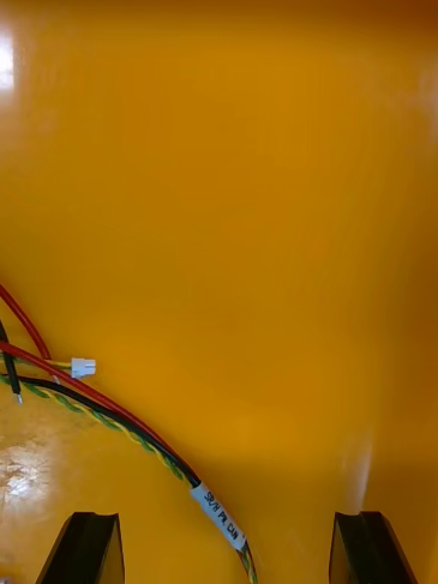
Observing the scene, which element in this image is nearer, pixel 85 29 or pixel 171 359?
pixel 85 29

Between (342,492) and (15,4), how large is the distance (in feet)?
0.475

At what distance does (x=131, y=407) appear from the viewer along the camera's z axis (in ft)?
0.413

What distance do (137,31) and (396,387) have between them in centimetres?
10.5

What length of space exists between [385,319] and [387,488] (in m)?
0.051

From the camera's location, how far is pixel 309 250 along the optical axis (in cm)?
11.3

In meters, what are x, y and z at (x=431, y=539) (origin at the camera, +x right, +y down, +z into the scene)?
(0.062, 0.073, 0.136)

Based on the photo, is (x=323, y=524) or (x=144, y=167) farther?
(x=323, y=524)

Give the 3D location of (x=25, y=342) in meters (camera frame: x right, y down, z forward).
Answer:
(-0.049, 0.013, 0.121)

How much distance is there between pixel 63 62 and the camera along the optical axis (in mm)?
103

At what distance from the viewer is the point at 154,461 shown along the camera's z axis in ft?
0.427

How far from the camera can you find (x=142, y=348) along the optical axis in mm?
121

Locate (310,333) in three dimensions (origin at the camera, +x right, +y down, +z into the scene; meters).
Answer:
(0.023, 0.011, 0.119)

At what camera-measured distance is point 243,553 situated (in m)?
0.135

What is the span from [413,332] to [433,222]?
2.8 cm

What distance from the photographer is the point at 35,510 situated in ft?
0.445

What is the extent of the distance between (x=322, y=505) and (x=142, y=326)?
0.073 meters

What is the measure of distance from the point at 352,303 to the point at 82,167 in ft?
0.237

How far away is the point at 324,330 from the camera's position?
0.390 feet

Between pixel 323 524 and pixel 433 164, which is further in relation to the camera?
pixel 323 524

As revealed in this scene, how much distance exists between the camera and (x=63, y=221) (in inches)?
4.44
